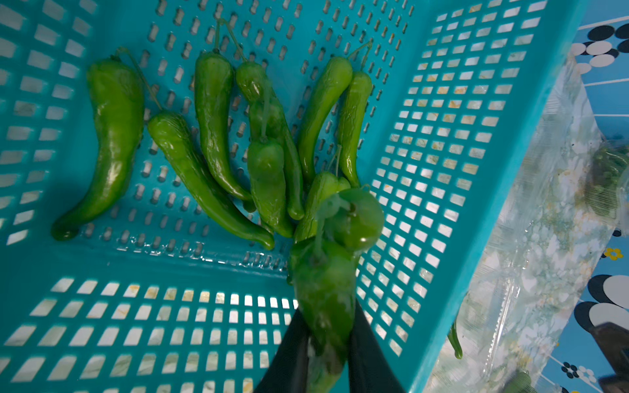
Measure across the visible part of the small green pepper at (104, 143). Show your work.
Actual size ≈ 9.1 cm
Opposite edges: (87, 222), (123, 64)
Apparent size = sqrt((123 - 87)^2 + (222 - 64)^2) = 162 px
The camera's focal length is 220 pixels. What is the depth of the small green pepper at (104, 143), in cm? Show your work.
Distance from the camera = focal length * actual size / apparent size = 220 * 9.1 / 162 = 12.4 cm
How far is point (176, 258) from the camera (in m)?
0.170
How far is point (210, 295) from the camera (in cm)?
16.6
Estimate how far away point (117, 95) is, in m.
0.118
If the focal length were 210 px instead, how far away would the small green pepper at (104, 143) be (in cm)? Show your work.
Distance from the camera = focal length * actual size / apparent size = 210 * 9.1 / 162 = 11.8 cm
